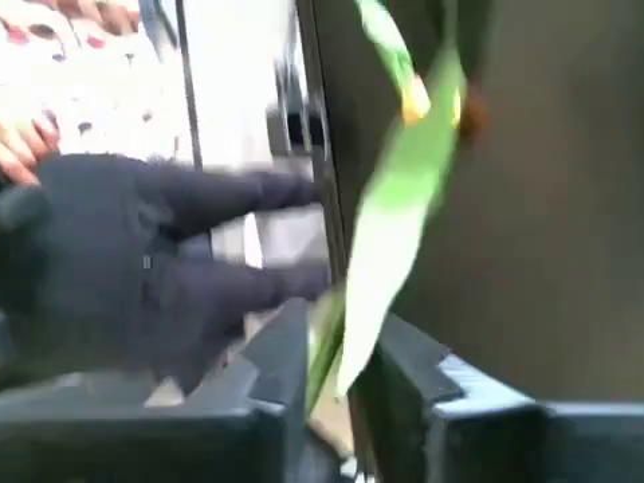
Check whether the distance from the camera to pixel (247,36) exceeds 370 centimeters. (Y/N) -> N
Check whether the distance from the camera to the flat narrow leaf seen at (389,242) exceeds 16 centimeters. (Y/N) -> N
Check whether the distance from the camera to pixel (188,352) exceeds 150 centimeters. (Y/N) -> N
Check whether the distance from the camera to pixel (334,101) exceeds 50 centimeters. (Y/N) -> N
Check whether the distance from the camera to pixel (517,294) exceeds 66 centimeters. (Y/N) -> N
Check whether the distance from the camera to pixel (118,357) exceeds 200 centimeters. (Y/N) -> N
